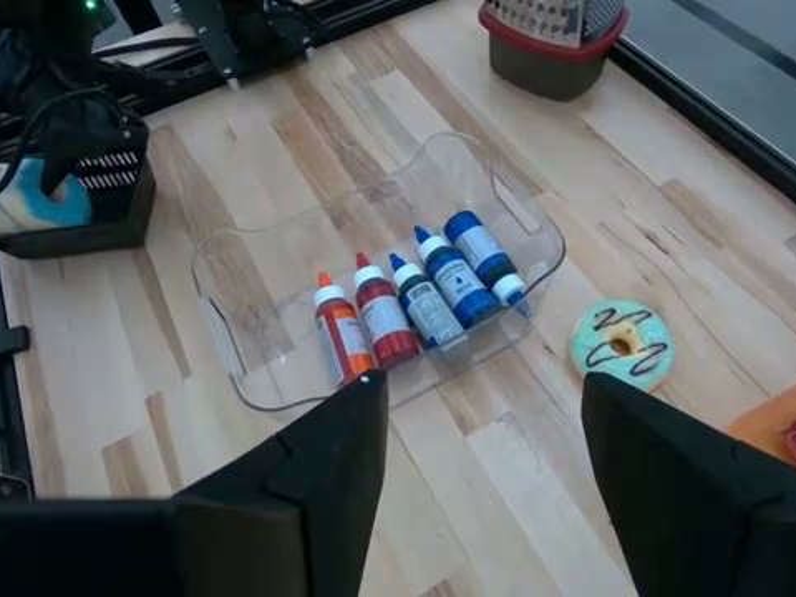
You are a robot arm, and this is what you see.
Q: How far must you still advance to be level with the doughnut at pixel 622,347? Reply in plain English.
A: The approach-axis offset between the TCP and the doughnut at pixel 622,347 is 30.6 cm.
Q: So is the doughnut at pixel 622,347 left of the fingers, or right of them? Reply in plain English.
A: To grasp the doughnut at pixel 622,347, the jaws have to slide right.
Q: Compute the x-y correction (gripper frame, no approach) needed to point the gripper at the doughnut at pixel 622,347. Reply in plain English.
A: In the gripper's own frame, pointing the fingers straight at the doughnut at pixel 622,347 calls for a shift of 14.1 cm right and 13.6 cm down.
